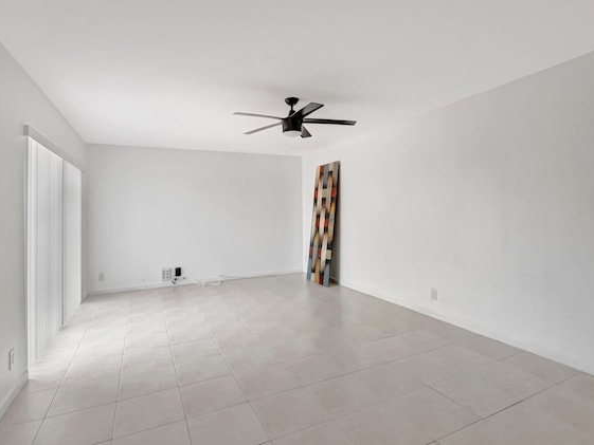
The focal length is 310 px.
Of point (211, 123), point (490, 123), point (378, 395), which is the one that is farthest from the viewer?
point (211, 123)

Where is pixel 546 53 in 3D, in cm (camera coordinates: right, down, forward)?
(195, -132, 248)

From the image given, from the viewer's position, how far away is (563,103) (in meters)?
2.67

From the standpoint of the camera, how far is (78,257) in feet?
14.1

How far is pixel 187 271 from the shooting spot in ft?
18.1

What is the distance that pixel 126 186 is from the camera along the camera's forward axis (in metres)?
5.05

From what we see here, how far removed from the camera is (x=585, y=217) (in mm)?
2562

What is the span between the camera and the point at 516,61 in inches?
102

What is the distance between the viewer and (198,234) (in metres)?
5.61

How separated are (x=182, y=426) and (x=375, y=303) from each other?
3.12 m

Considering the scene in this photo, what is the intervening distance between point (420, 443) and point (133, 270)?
486 cm

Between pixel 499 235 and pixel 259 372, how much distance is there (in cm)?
264

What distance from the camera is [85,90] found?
284 cm

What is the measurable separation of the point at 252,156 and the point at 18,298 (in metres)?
4.46

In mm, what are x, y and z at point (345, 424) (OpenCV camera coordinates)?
(297, 1249, 1907)

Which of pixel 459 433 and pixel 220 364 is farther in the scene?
pixel 220 364

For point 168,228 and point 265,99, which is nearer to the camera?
point 265,99

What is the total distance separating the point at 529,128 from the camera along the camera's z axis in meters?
2.89

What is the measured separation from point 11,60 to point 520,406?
432 centimetres

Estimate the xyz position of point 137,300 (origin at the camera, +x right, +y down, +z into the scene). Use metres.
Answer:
(-2.42, 1.18, 4.53)

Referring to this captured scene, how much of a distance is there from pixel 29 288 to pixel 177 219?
3.06 meters

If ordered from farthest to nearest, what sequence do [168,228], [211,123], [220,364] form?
[168,228] > [211,123] > [220,364]

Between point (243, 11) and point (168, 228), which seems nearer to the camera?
point (243, 11)
